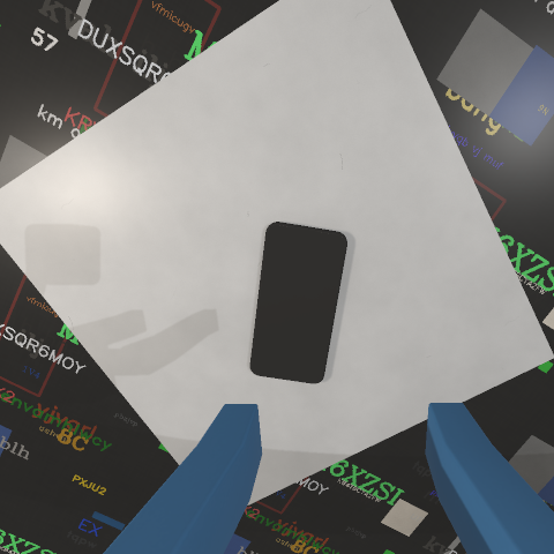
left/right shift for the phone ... Left 3.8 cm.
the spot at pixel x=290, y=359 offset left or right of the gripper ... Left 4.5 cm.
